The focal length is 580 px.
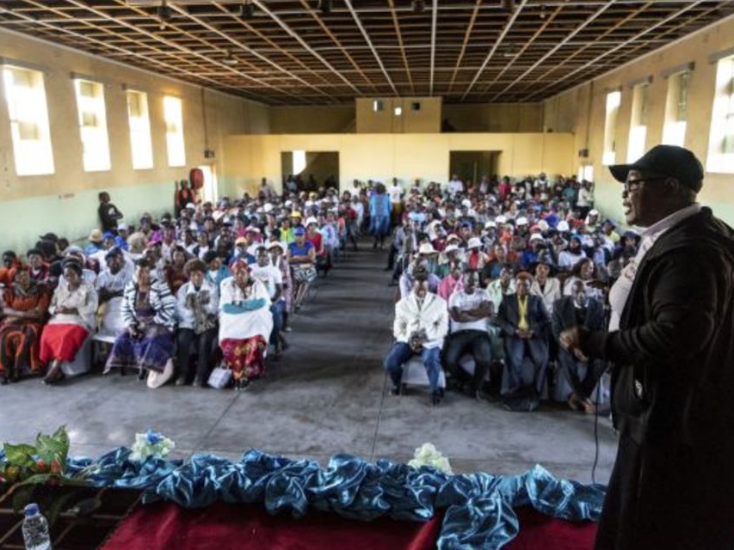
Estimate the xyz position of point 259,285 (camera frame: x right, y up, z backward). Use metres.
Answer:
(-1.10, -0.11, -5.98)

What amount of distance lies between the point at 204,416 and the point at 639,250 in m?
4.18

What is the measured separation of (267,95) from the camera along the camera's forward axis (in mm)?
20149

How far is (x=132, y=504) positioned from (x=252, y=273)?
157 inches

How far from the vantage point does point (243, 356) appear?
19.0ft

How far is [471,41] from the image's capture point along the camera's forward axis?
10.5m

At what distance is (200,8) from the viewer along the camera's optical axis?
8.04m

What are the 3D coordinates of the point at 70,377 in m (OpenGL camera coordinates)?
(-3.03, -1.05, -5.99)

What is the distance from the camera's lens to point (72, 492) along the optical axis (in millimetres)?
2809

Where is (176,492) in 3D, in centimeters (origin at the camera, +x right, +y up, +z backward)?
(-101, -116, -309)

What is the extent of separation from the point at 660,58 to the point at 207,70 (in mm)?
9877

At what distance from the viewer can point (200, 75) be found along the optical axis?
14.7m

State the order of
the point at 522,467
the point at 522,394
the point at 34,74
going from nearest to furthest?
the point at 522,467, the point at 522,394, the point at 34,74

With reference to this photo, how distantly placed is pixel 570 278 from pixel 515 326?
0.87 m

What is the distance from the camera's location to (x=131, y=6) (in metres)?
7.76

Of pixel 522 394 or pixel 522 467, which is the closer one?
pixel 522 467

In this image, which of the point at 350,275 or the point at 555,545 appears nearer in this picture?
the point at 555,545

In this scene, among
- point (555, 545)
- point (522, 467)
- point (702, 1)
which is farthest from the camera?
point (702, 1)

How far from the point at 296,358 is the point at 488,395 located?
2.22 m

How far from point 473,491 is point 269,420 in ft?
7.66

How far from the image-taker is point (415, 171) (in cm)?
1860

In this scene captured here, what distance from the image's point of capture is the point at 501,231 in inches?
361

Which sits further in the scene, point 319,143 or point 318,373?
point 319,143
